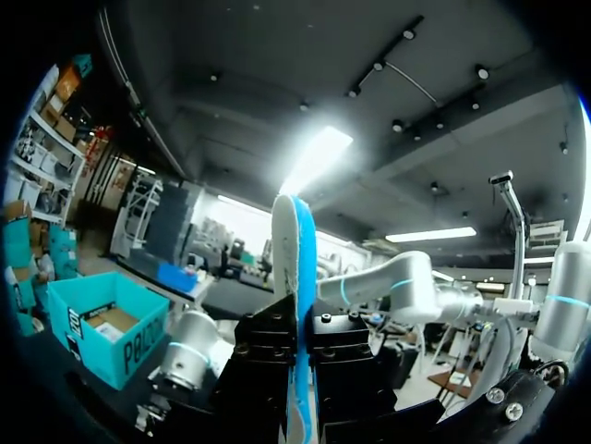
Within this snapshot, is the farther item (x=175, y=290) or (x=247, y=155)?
(x=247, y=155)

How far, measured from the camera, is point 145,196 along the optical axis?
2.968 meters

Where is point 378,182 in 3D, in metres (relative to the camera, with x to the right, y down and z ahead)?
(1.189, -0.683, 2.789)

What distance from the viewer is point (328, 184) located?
3710mm

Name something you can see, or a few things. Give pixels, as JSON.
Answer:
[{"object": "insole", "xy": [293, 240]}]

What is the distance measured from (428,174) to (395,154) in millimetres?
769

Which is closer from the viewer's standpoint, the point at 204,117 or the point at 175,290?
the point at 175,290

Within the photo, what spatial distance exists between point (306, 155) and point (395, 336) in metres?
2.387

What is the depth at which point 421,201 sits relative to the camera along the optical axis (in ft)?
9.562

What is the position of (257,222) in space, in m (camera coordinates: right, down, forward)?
(-1.107, -0.118, 4.860)

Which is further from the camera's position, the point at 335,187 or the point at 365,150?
the point at 335,187

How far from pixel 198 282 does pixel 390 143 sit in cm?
277.1

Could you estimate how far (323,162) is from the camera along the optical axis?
2132 millimetres

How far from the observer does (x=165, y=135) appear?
3.014 metres

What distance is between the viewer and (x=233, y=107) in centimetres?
237.8

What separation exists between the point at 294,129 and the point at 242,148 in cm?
126.9

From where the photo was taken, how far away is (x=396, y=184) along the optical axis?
2.796 m

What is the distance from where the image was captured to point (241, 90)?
203.2 cm
